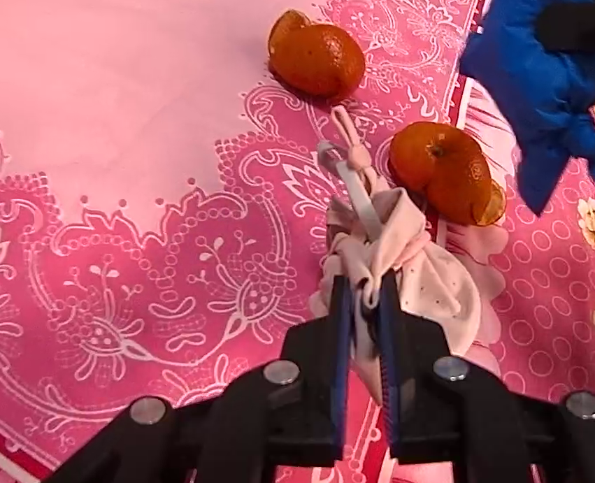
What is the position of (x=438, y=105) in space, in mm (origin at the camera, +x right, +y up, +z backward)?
(99, 95, -282)

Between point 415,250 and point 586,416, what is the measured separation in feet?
0.26

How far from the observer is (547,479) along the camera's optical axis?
0.207ft

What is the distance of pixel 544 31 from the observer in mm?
125

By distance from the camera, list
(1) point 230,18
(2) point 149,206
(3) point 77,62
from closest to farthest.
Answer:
(2) point 149,206 < (3) point 77,62 < (1) point 230,18

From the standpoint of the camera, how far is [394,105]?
0.898 ft

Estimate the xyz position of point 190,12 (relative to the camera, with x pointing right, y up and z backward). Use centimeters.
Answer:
(-8.2, 16.0, -27.2)

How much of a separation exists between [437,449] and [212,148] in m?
0.19

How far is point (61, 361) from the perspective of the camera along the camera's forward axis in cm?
15.3

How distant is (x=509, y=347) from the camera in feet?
0.66

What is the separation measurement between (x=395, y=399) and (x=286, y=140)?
181mm

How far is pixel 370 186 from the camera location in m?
0.14

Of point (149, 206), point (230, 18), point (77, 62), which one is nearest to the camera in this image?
point (149, 206)

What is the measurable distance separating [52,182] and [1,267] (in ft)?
0.17

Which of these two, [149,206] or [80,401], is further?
[149,206]

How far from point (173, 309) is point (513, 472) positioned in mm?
148

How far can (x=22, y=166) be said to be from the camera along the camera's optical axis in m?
0.19

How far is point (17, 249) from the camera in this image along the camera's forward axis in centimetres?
16.9

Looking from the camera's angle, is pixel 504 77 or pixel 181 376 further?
pixel 181 376

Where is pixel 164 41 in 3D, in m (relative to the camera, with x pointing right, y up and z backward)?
(-0.092, 0.127, -0.252)

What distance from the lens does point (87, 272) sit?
176 millimetres

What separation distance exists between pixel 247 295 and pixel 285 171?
71mm

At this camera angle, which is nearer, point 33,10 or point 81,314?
point 81,314
